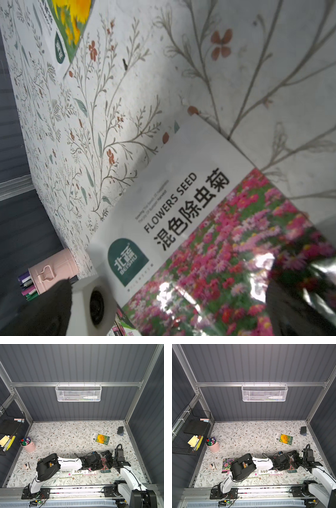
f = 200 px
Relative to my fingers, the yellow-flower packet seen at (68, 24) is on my left.
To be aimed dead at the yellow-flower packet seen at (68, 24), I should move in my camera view up.
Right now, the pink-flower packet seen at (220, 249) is 34 millimetres from the gripper tips.
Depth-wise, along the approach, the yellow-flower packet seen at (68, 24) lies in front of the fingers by 165 millimetres.
